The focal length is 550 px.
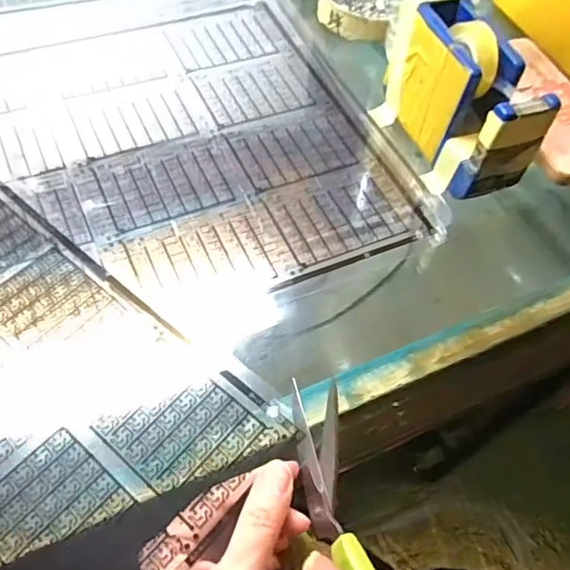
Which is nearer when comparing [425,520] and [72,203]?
[72,203]

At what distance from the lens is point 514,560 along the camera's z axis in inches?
40.81

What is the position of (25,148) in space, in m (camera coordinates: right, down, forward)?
(-0.190, -0.097, 0.406)

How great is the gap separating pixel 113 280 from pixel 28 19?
305 millimetres

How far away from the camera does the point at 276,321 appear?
1.118 feet

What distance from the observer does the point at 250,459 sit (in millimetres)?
274

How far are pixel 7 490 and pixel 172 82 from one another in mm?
336

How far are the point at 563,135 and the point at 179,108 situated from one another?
307 millimetres

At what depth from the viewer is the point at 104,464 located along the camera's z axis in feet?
0.907

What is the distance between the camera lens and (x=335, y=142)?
439 millimetres

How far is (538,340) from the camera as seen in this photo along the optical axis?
990mm

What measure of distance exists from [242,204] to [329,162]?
0.080 metres

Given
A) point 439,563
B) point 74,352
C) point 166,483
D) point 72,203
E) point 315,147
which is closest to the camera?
point 166,483

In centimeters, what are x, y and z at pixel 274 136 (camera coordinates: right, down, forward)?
(-0.9, -11.2, 43.6)

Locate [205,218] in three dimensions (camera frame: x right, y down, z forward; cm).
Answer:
(-5.5, -4.4, 38.4)

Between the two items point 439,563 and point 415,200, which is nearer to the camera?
point 415,200

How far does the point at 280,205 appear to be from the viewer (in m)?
0.395

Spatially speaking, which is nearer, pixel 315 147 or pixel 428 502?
pixel 315 147

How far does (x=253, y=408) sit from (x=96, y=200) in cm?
19.4

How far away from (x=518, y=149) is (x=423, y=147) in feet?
0.243

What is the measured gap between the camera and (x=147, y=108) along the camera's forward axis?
1.448 feet

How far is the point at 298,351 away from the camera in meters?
0.341

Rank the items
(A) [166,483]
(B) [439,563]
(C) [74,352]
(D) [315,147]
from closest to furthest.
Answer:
(A) [166,483], (C) [74,352], (D) [315,147], (B) [439,563]
